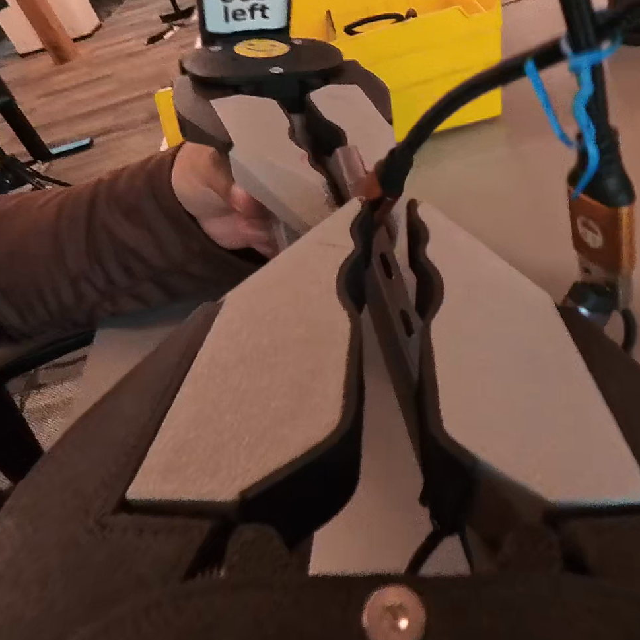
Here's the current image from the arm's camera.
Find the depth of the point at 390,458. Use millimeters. 251 mm
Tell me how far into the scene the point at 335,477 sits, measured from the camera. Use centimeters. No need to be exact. 7 cm
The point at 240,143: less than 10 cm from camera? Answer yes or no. no
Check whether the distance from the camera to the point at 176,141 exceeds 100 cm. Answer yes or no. no
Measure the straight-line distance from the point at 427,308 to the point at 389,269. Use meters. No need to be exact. 0.05 m
